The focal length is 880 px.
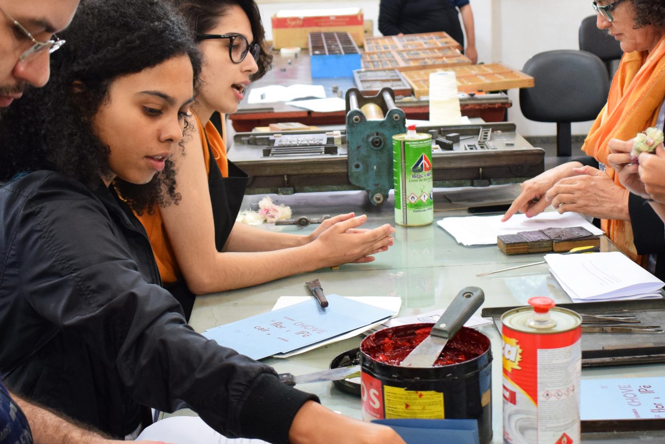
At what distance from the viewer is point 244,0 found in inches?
100

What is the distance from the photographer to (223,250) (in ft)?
8.19

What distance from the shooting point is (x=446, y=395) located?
1.19 metres

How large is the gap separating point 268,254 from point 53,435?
899mm

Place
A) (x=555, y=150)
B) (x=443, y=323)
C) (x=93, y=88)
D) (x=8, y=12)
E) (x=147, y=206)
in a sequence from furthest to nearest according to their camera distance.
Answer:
(x=555, y=150), (x=147, y=206), (x=93, y=88), (x=443, y=323), (x=8, y=12)

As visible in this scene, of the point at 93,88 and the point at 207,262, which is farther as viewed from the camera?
the point at 207,262

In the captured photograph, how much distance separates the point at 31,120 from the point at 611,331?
3.81 feet

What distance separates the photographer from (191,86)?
176cm

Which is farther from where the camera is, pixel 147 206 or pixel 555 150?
pixel 555 150

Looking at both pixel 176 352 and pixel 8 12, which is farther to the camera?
pixel 176 352

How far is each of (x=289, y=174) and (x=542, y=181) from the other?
0.86 metres

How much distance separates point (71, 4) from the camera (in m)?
1.11

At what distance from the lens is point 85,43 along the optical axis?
5.32 feet

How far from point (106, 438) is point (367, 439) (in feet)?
1.52

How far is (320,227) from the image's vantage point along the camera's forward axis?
235 cm

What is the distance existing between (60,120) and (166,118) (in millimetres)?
195

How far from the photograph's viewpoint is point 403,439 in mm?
1159

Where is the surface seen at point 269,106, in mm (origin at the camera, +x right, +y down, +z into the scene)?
(-308, -563, 4256)

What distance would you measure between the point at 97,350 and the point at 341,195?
5.35 ft

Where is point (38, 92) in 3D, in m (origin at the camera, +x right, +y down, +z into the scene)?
(-0.54, -0.24, 1.61)

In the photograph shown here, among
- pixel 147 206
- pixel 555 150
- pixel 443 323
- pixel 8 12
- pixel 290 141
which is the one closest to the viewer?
pixel 8 12

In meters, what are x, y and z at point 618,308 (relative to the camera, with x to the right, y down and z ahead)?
(0.59, 0.18, 1.81)

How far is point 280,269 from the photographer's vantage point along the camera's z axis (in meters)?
2.18
